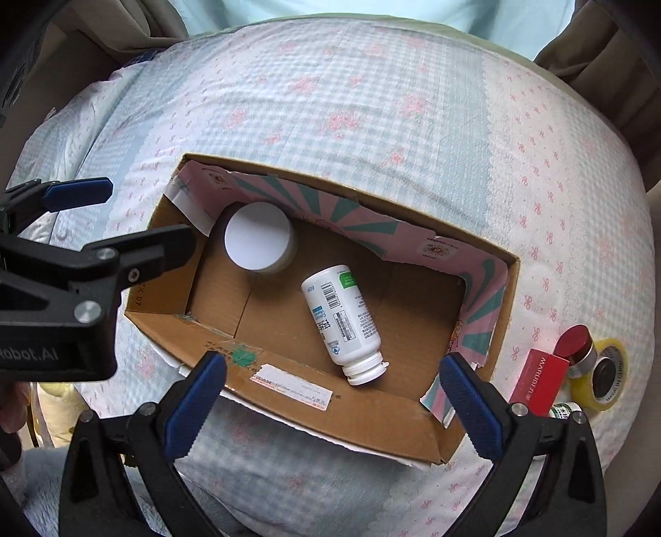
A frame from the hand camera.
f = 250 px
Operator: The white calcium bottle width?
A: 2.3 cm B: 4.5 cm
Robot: B: 4.5 cm
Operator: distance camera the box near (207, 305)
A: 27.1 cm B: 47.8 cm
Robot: A: 27.1 cm
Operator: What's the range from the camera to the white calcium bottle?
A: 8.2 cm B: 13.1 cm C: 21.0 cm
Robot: C: 21.0 cm
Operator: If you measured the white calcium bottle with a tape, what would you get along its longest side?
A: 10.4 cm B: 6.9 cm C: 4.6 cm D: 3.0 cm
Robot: A: 10.4 cm
